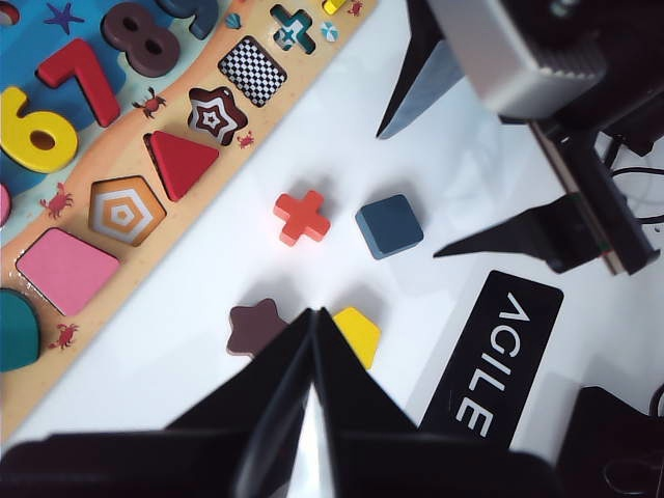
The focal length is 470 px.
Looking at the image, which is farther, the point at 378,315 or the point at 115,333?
the point at 378,315

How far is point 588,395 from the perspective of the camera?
1.269 ft

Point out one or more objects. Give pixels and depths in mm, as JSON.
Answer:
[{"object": "cube", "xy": [388, 224], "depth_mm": 331}, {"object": "tan puzzle board", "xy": [114, 279], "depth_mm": 272}, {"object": "red triangle", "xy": [182, 161], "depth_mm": 292}, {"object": "pink square", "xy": [63, 271], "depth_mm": 256}]

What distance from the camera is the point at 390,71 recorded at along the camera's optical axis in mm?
388

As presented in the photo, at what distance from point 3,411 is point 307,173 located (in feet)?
0.736

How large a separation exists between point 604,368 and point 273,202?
12.57 inches

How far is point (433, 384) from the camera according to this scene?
36.3 cm

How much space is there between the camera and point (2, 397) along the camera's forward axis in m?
0.240

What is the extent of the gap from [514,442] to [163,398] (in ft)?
0.857

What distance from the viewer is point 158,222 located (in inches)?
11.34

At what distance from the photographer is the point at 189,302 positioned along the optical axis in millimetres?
288

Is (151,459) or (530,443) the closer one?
(151,459)

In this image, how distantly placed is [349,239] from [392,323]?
0.067 m

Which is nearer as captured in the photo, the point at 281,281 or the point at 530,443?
the point at 281,281

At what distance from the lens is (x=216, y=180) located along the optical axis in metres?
0.308

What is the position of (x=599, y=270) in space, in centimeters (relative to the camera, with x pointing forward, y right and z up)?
(44.6, 24.3, -1.9)

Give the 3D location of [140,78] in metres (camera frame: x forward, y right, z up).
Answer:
(0.294, -0.124, 0.107)

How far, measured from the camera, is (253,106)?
329 mm
